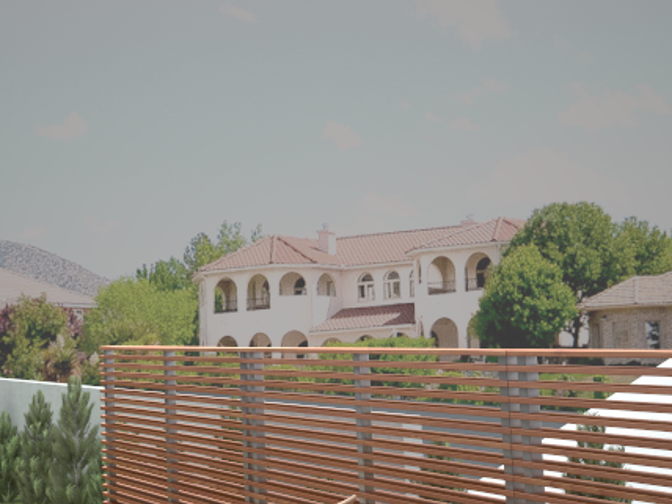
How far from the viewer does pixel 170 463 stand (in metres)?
12.5

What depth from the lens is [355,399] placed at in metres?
9.42

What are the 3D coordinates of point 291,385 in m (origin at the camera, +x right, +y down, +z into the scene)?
(-0.33, 0.97, 10.22)

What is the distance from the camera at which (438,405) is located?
28.0 feet

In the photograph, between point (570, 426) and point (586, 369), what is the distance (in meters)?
10.2

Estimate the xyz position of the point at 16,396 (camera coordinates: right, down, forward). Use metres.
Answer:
(-5.17, 2.32, 22.61)

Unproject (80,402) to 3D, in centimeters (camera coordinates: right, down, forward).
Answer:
(-356, 209, 1951)

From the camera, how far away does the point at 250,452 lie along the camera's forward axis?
36.3ft

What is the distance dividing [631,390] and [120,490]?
790 centimetres

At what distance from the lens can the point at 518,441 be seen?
784cm

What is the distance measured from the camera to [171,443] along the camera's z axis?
12.6 metres

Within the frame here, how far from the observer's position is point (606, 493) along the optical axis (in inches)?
276

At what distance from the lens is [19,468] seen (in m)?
19.4

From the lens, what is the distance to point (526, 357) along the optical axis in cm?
768
